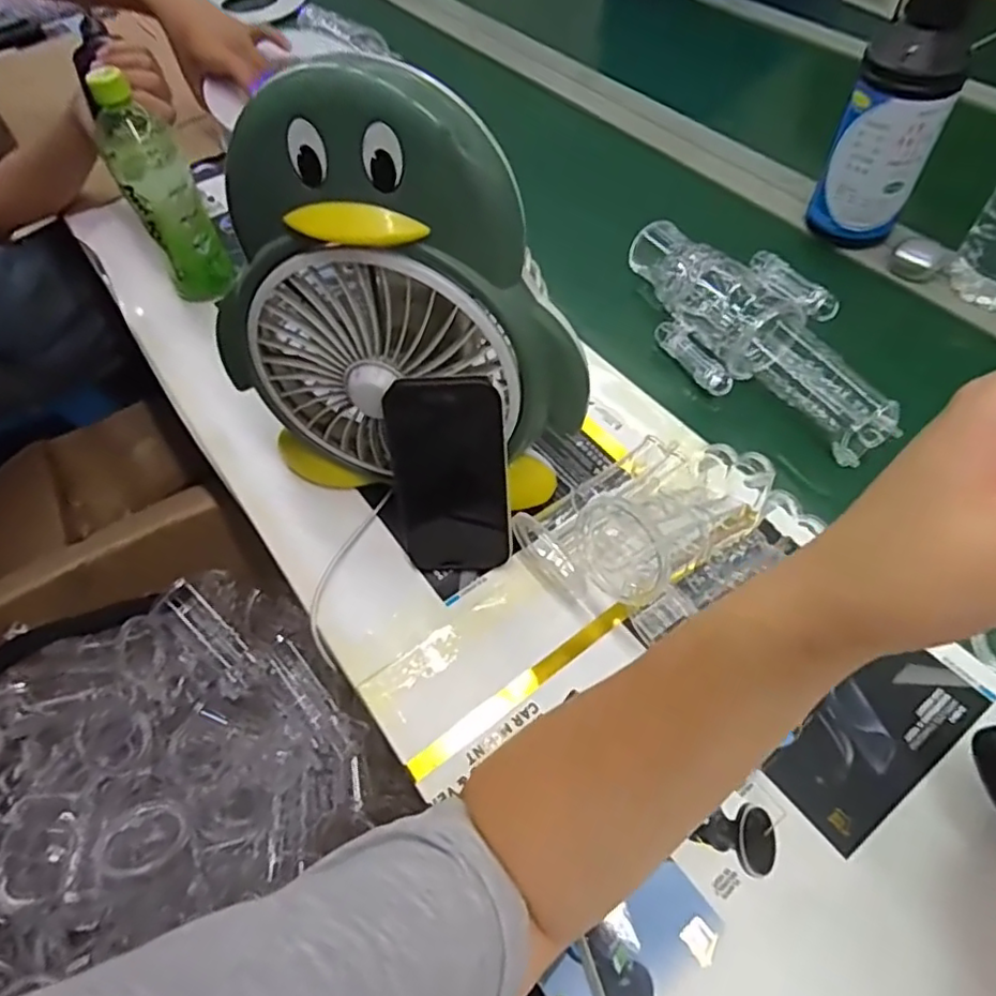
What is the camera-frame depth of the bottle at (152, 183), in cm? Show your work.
Edges: (93, 68), (220, 297)
True size across the view ≈ 24.7 cm
Size in the image = √((220 - 93)² + (297 - 68)²) = 262 px
Focal length ≈ 650 px
Distance from the camera = focal length · true size / size in the image = 650 · 24.7 / 262 = 61.3 cm
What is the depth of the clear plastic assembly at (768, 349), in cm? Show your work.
Edges: (628, 261), (899, 412)
True size across the view ≈ 28.0 cm
Size in the image = √((899 - 628)² + (412 - 261)²) = 310 px
Distance from the camera = focal length · true size / size in the image = 650 · 28.0 / 310 = 58.7 cm
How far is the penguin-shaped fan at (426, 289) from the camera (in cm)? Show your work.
Edges: (385, 57), (385, 481)
True size across the view ≈ 27.6 cm
Size in the image = 481 - 57 = 424 px
Distance from the camera = focal length · true size / size in the image = 650 · 27.6 / 424 = 42.3 cm
